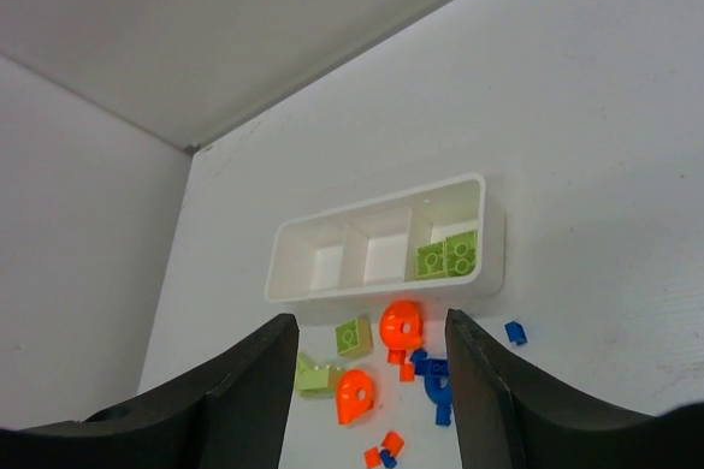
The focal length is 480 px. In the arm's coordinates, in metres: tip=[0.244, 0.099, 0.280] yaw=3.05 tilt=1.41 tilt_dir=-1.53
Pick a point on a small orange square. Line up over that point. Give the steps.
Small orange square: at (373, 461)
Spot straight below the gripper: (618, 421)
Offset right in the image ~ -0.222 m
Offset up in the image ~ -0.011 m
Image right, in the arm's axes = (cos(yaw), sin(yaw)) = (cos(3.05), sin(3.05)) = (-0.996, 0.091)
Image up, in the arm's axes = (-sin(yaw), cos(yaw)) = (-0.091, -0.996)
Move = offset right * image right + offset up * image up = -0.222 * (-0.996, 0.091) + (-0.011) * (-0.091, -0.996) = (0.222, -0.009) m
Goal = tip + move = (0.244, 0.099) + (0.222, -0.009) = (0.466, 0.090) m
Distance to move = sqrt(0.222**2 + (-0.009)**2) = 0.222 m
Lined up before the move (within 0.02 m)? 0.222 >= 0.02, so no
